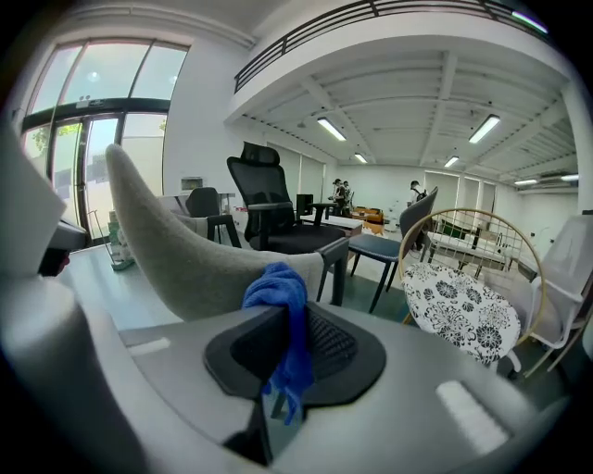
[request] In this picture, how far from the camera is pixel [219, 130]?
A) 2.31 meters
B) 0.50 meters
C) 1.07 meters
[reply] A
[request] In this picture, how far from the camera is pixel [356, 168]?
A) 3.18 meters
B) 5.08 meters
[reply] B
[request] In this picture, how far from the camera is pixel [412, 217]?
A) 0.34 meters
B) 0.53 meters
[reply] B
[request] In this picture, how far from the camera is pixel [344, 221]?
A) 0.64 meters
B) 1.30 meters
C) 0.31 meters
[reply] B
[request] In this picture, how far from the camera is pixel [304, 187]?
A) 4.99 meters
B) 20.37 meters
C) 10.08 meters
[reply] A
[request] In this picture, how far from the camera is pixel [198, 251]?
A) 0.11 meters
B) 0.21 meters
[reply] A
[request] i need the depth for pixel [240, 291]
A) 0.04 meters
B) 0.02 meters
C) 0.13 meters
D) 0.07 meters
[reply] C
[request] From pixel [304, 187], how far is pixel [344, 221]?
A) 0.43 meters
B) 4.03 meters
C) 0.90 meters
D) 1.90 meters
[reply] B
